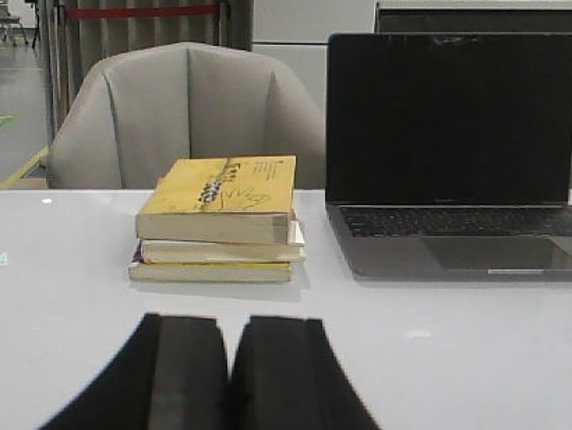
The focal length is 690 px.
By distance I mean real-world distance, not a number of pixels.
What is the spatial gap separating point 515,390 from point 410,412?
83 mm

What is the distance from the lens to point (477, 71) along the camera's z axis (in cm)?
79.7

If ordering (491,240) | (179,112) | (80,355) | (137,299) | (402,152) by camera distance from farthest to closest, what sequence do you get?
(179,112)
(402,152)
(491,240)
(137,299)
(80,355)

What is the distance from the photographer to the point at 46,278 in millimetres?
632

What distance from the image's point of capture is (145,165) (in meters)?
1.043

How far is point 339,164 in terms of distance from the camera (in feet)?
2.609

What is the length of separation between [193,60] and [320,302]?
1.946ft

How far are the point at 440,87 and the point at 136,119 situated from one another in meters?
0.463

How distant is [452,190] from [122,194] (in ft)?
1.344

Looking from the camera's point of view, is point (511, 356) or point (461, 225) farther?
point (461, 225)

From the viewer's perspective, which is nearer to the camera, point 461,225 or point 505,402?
point 505,402

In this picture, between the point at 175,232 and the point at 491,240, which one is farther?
the point at 491,240

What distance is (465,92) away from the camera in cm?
80.0

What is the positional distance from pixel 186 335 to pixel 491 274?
59.3 centimetres

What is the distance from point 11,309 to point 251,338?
524 mm

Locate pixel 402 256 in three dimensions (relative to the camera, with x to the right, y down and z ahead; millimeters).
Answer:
(112, 40, 679)

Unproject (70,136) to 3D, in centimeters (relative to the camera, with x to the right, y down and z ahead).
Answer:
(-30.2, -11.1, 94.6)

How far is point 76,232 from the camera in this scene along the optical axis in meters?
0.746

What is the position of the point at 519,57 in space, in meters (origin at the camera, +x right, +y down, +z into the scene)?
(0.261, -0.176, 0.801)

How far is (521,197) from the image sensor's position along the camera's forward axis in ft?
2.754

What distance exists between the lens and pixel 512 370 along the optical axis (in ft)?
1.680

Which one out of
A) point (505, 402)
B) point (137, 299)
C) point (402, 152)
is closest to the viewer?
point (505, 402)

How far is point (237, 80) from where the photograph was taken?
108.4 centimetres
